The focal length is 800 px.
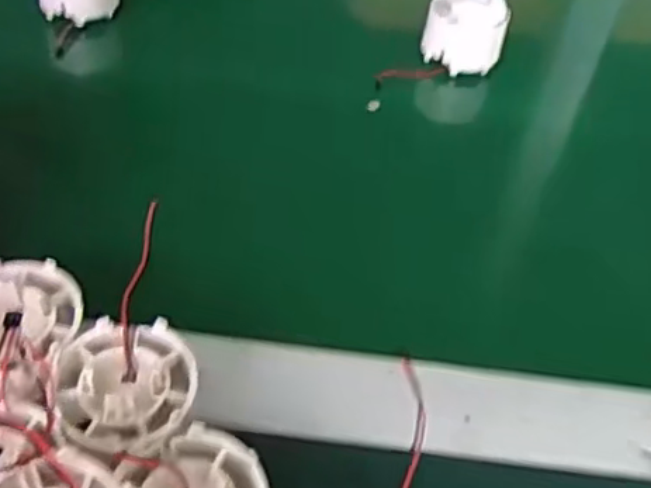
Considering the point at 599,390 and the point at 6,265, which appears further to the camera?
the point at 599,390

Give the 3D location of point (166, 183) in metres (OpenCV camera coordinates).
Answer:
(-0.158, -0.061, 0.785)

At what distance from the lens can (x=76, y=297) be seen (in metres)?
0.320

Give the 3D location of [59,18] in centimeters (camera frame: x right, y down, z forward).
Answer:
(-17.8, -15.0, 51.5)

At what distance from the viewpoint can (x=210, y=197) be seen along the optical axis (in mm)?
820

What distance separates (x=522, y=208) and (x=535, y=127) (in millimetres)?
101

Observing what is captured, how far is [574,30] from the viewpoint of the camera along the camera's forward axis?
0.698 meters

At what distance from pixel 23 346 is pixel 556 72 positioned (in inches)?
22.50

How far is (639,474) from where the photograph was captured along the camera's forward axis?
1.084ft

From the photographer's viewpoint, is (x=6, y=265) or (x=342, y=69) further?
(x=342, y=69)

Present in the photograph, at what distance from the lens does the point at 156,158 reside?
769 millimetres

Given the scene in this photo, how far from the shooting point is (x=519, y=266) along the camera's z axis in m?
0.863

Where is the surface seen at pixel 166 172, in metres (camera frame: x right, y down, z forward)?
(-0.157, -0.071, 0.780)

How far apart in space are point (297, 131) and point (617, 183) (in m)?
0.323

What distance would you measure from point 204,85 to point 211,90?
0.034 feet

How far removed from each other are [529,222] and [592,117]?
0.136 metres

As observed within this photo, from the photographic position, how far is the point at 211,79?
30.18 inches

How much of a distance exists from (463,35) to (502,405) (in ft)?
0.855

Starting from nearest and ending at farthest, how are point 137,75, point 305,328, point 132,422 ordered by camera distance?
1. point 132,422
2. point 137,75
3. point 305,328

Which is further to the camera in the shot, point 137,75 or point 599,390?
point 137,75

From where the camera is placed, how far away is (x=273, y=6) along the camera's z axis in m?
0.760

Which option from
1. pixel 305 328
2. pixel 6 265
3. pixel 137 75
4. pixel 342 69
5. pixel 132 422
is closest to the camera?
pixel 132 422

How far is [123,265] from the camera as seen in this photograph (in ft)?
2.543
